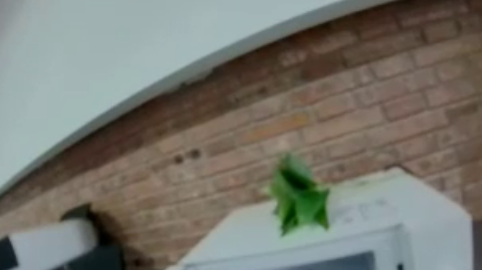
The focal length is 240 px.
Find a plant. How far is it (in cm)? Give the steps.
Pixel: (297, 194)
Edge pixels: (274, 196), (326, 188)
Size in pixels = √((326 − 274)² + (196 − 188)²) = 53 px
Real size ≈ 8.6 cm
Depth = focal length × real size ÷ size in pixels = 240 × 8.6 ÷ 53 = 38.9 cm
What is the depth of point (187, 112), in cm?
76.5
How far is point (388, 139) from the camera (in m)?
0.596
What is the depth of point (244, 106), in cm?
70.5
